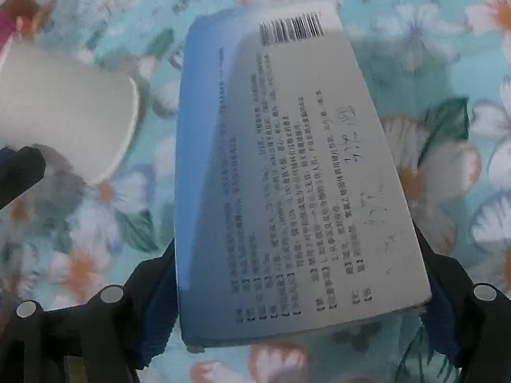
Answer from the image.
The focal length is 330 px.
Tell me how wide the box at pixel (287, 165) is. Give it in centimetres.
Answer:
approx. 6.9 cm
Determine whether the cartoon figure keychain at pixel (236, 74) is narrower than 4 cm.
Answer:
I can't see the cartoon figure keychain here.
